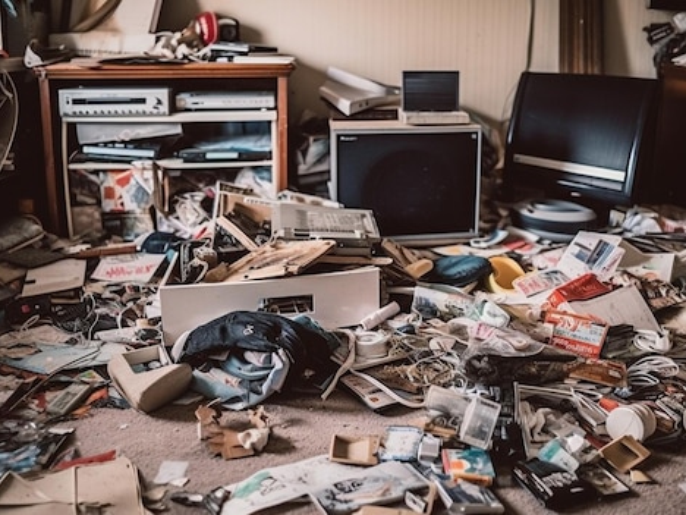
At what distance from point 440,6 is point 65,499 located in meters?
2.64

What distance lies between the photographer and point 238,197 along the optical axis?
2.83 meters

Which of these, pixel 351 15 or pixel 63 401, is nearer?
pixel 63 401

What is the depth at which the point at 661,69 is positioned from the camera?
3491 millimetres

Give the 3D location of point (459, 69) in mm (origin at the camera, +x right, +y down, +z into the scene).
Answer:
(499, -803, 3605)

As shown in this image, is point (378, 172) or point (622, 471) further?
point (378, 172)

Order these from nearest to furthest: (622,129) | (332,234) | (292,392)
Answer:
(292,392) → (332,234) → (622,129)

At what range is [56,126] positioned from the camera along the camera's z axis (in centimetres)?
304

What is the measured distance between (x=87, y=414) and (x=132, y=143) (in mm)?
1419

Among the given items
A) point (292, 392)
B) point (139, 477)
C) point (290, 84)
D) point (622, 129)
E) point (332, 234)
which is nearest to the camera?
point (139, 477)

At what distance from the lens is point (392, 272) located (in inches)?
101

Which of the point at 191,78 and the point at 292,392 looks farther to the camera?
the point at 191,78

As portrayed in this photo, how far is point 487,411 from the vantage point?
181cm

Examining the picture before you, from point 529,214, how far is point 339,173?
29.2 inches

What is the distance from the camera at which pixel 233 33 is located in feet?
11.0

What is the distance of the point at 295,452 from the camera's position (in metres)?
1.77

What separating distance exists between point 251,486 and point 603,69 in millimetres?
2699

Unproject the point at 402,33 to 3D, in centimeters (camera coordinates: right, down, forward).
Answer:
(25, -94, 353)

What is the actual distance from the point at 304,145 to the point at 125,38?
78 cm

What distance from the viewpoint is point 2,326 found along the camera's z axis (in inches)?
94.1

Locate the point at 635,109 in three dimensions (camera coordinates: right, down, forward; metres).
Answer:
(1.04, -0.52, 2.98)

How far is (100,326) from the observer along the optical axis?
2.38 m

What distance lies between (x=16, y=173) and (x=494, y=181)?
1878 mm
